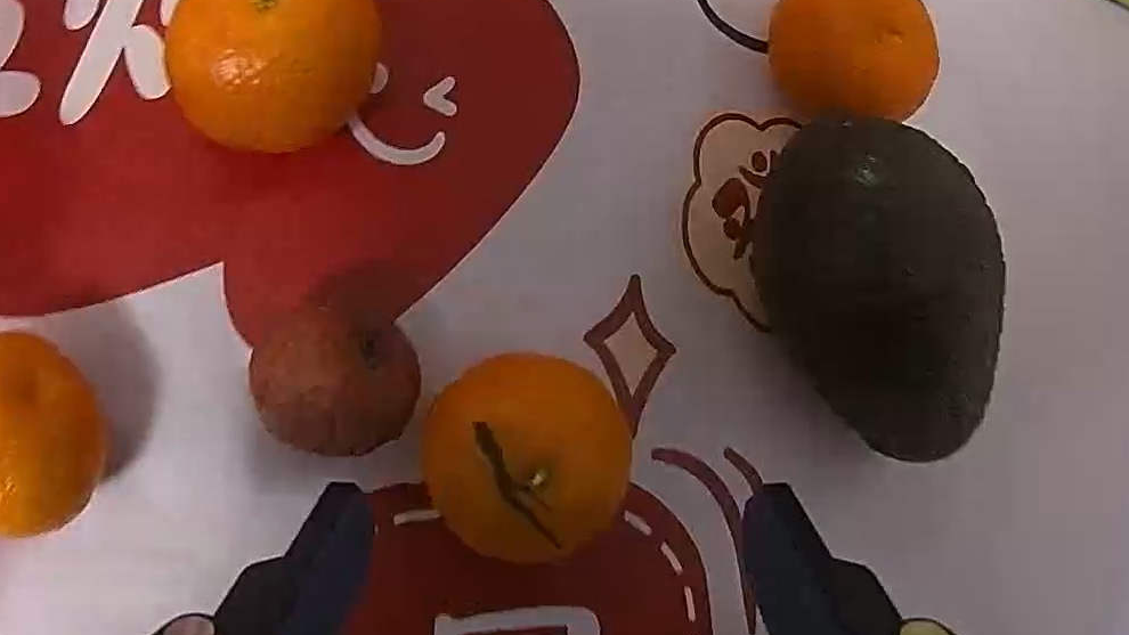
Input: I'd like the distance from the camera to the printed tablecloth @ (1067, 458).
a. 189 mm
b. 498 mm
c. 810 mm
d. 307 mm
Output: a.
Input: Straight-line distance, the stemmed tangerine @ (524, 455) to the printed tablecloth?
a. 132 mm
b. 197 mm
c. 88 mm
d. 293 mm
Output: b.
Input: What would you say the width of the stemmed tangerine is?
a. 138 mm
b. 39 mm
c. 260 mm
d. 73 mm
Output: b.
